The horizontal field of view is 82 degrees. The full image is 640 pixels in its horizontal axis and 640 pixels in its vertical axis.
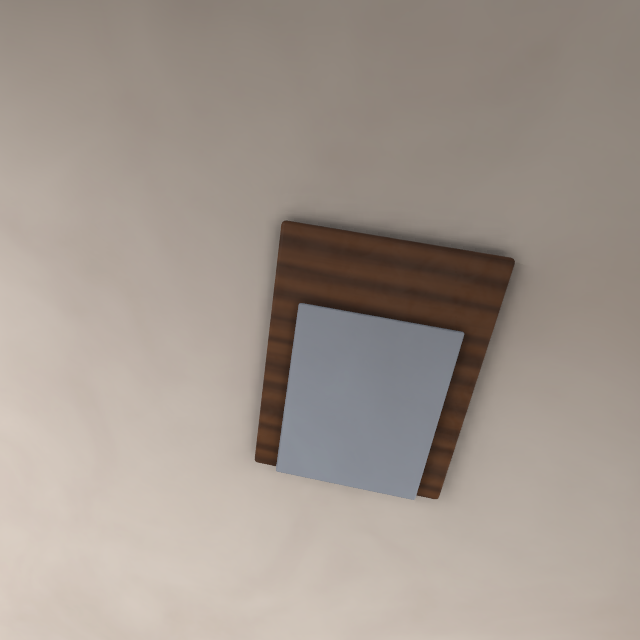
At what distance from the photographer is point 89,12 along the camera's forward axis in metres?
0.520

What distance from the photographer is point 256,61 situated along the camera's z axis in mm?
515

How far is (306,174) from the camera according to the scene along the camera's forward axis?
1.816 ft

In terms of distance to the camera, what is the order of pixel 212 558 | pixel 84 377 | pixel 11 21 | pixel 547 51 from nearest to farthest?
pixel 547 51
pixel 11 21
pixel 84 377
pixel 212 558

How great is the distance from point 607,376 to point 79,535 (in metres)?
1.126

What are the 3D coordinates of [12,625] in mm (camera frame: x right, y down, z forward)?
(-823, 817, 987)

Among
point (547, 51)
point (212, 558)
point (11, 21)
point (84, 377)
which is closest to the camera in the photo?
point (547, 51)

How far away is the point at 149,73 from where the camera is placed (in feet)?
1.758

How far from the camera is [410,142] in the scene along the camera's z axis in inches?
20.65

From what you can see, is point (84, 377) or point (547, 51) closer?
point (547, 51)

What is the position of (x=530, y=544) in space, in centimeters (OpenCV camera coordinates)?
(40.7, 43.5, 71.4)

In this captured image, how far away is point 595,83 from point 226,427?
0.780 metres

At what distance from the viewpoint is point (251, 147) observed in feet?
1.807

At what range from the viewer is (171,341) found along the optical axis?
0.667m

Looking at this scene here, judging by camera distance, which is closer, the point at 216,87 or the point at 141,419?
the point at 216,87

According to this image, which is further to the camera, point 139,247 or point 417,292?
point 139,247

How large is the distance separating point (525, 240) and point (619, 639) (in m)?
0.865

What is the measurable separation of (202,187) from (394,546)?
770 millimetres

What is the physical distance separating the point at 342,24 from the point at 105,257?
50.9 cm

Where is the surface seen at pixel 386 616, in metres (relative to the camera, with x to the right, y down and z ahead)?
(0.147, 0.657, 0.818)

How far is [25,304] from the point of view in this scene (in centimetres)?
67.8

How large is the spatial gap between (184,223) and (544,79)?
0.550m

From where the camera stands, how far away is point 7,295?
0.677 m
